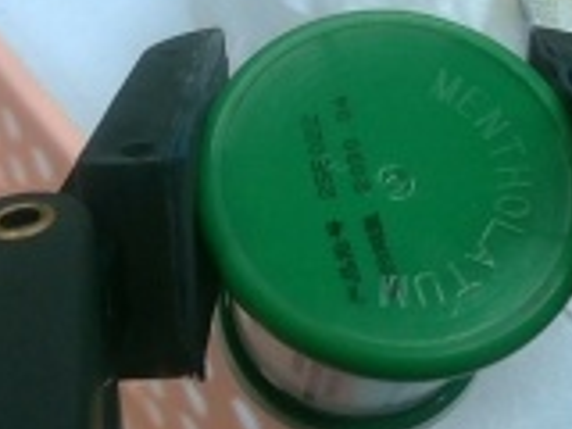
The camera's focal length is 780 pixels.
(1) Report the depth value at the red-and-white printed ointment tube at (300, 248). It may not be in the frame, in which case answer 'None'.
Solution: None
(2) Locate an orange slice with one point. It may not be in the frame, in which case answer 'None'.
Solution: None
(3) Report the depth value at the green lid at (391, 187). It may not be in the frame, in which case answer 'None'.
Solution: 8.7 cm
(4) Which is closer to where the photo was taken from, pixel (48, 69) or pixel (241, 184)?
Solution: Pixel (241, 184)
